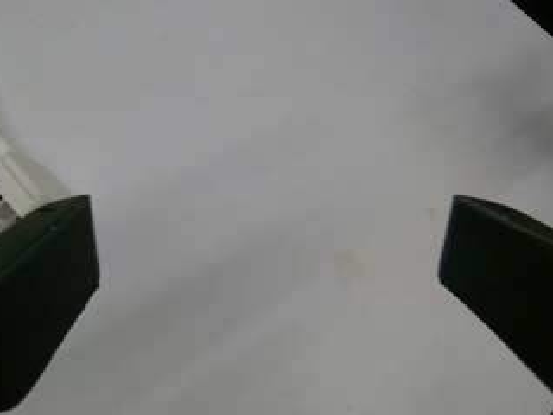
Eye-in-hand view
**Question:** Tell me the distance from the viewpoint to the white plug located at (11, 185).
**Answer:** I'd say 168 mm.

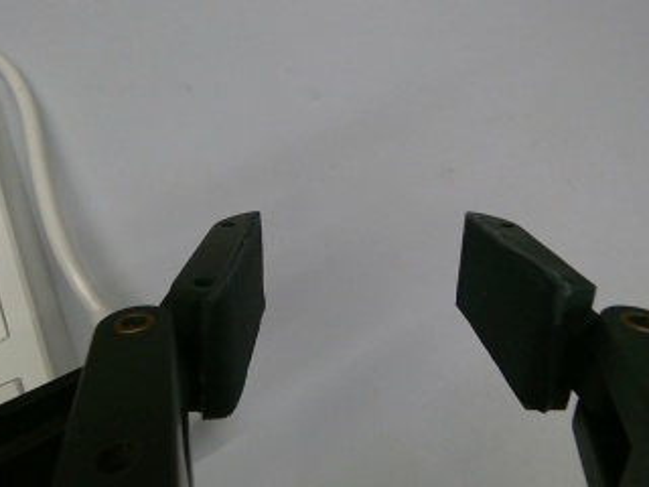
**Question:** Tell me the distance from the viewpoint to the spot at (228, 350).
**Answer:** I'd say 78 mm.

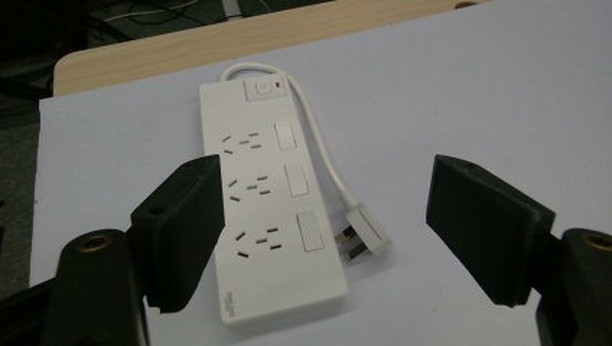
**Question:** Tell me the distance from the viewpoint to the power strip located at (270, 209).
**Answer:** I'd say 236 mm.

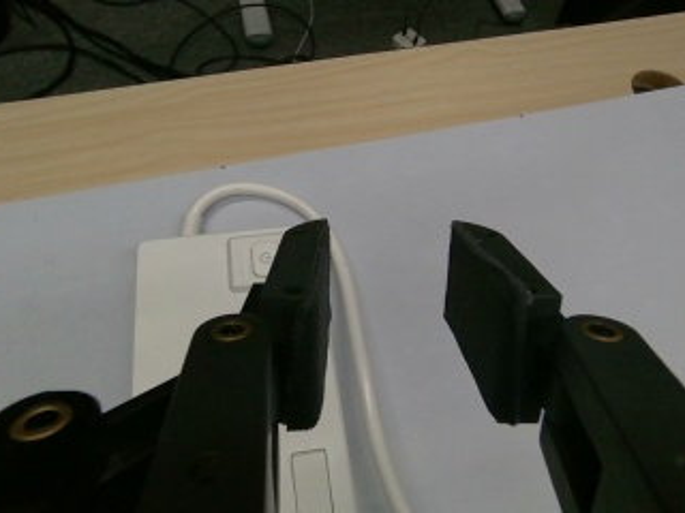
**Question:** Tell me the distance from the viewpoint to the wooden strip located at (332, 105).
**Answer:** I'd say 335 mm.

